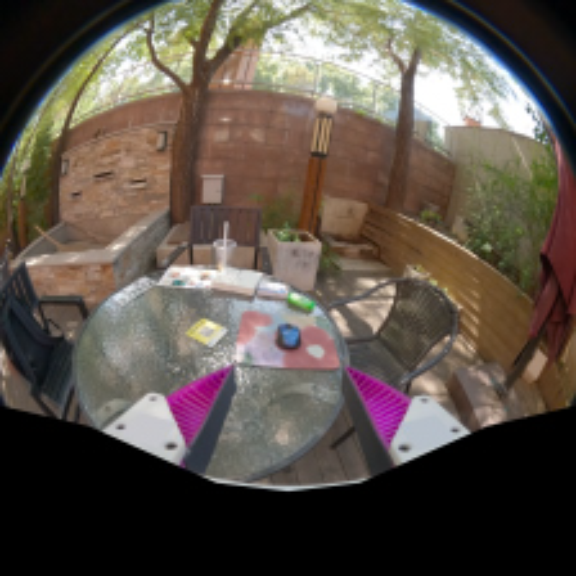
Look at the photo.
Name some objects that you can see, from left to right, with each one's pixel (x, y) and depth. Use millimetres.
open book: [194, 276], 793 mm
black patio chair: [207, 222], 1349 mm
yellow card: [209, 333], 559 mm
clear plastic cup: [222, 253], 809 mm
open book: [230, 281], 748 mm
red patterned placemat: [255, 333], 587 mm
blue black round object: [289, 335], 545 mm
white planter pot: [297, 263], 2088 mm
green packet: [297, 299], 726 mm
wooden lamp post: [325, 109], 1783 mm
black patio chair: [420, 315], 956 mm

